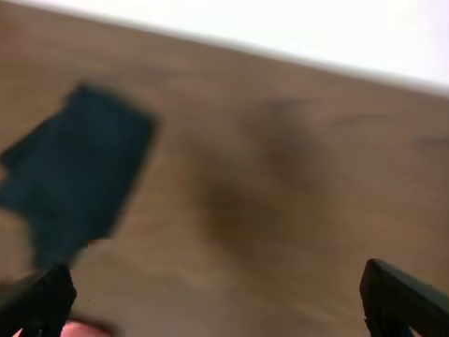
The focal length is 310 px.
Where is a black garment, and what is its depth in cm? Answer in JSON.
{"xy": [73, 164], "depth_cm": 33.4}
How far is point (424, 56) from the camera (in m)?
0.397
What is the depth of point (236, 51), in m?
0.463
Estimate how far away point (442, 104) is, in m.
0.415
